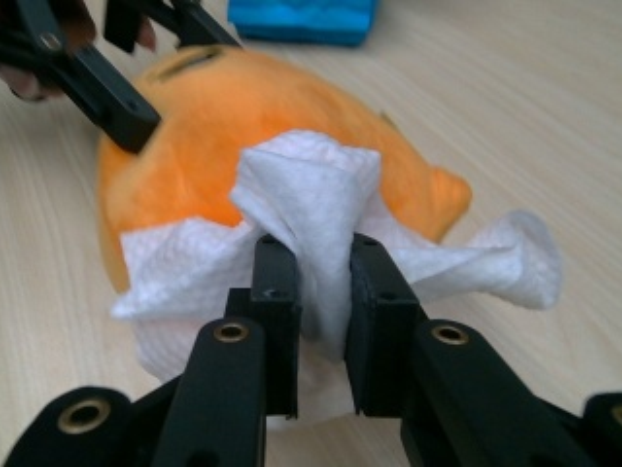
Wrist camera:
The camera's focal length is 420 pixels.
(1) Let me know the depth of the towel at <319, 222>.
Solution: roughly 8.7 cm
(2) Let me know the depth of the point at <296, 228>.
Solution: roughly 8.8 cm
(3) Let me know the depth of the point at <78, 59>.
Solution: roughly 14.0 cm
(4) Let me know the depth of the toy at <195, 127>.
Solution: roughly 13.7 cm
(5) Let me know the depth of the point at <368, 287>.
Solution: roughly 7.6 cm
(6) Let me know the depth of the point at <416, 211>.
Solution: roughly 12.6 cm
